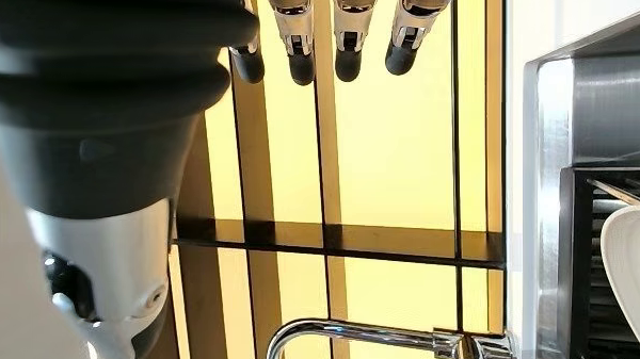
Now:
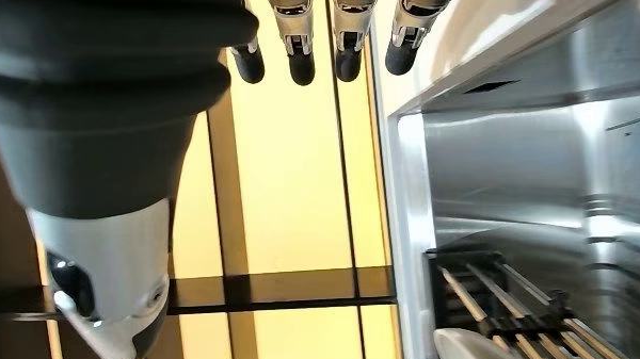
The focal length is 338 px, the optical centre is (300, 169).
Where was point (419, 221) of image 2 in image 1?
[553, 182]
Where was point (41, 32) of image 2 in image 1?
on the gripper
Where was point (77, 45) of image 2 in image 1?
on the gripper
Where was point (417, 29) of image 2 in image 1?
on the gripper
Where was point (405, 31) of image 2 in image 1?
on the gripper
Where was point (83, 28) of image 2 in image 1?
on the gripper
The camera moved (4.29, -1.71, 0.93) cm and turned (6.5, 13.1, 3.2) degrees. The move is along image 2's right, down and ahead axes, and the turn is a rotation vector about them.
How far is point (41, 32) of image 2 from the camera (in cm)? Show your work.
Match in image 1: it moves with the camera, so can't triangulate
Estimated depth ~ 4.8 cm
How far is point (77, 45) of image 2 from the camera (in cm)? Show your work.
Match in image 1: it moves with the camera, so can't triangulate
Estimated depth ~ 5.0 cm
